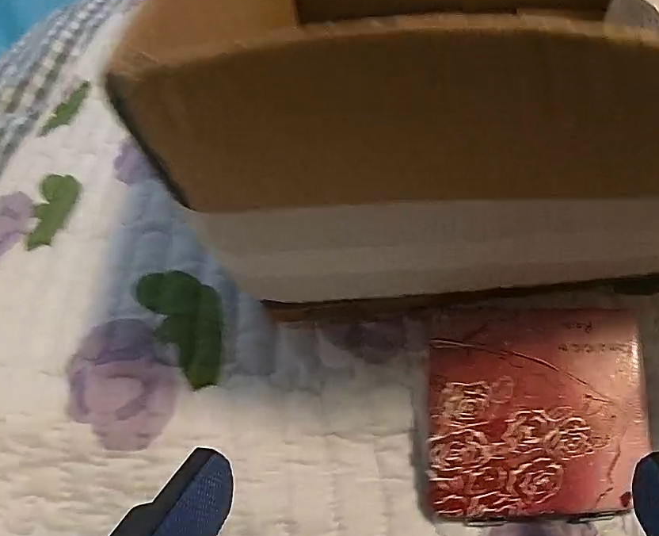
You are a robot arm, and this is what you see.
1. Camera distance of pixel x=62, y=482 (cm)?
13.2 centimetres
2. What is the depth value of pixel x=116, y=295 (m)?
0.171 metres
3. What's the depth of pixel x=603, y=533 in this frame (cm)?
11.4 centimetres
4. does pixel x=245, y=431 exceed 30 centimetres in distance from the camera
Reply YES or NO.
NO
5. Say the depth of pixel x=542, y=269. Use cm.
12.6 centimetres
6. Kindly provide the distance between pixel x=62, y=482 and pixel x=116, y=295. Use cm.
7.0 centimetres
